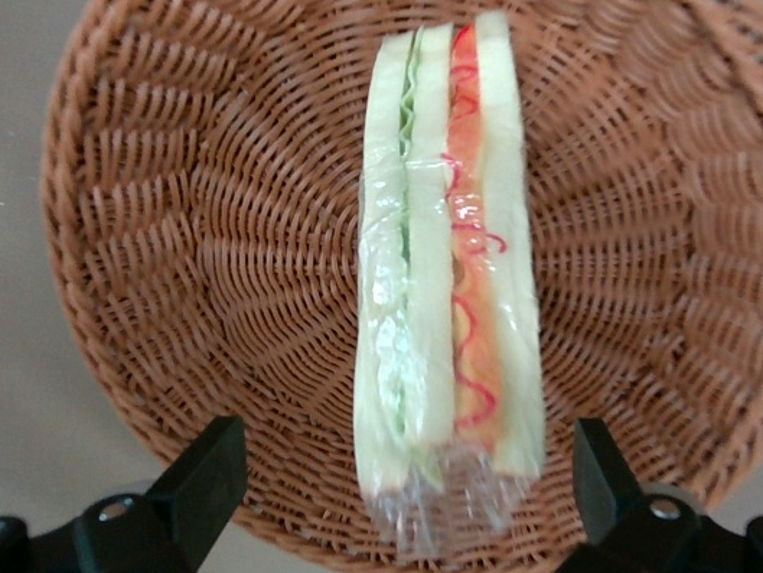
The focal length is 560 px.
**Question:** tcp to the basket near (163, 224) along the approach axis, how far
A: 5.1 cm B: 2.8 cm C: 9.5 cm
**Answer:** C

**Question:** Quick one: in the hand's frame, is the basket near (163, 224) up or down from the tool line, and how far?
A: 4.8 cm up B: 4.8 cm down
**Answer:** A

**Question:** What left-right and up-down translation of the end effector aligns it with the sandwich near (444, 254), leaving depth alone?
A: 0.9 cm to the right; 5.2 cm up B: 0.9 cm to the right; 5.2 cm down
**Answer:** A

**Question:** left or right for the basket near (163, 224)
A: right B: left
**Answer:** B

